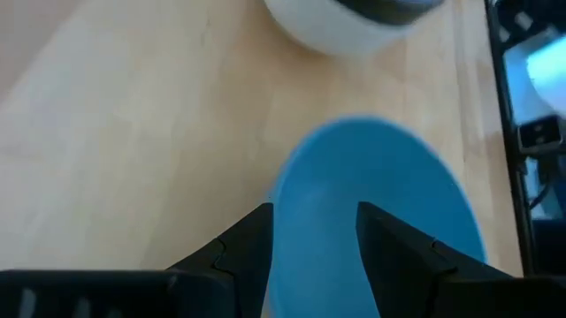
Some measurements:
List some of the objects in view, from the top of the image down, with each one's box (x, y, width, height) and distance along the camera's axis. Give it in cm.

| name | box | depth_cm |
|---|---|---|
| white bowl | [265, 0, 143, 56] | 19.7 |
| black electronic device | [484, 0, 82, 276] | 35.6 |
| blue plastic bowl | [269, 117, 216, 201] | 19.4 |

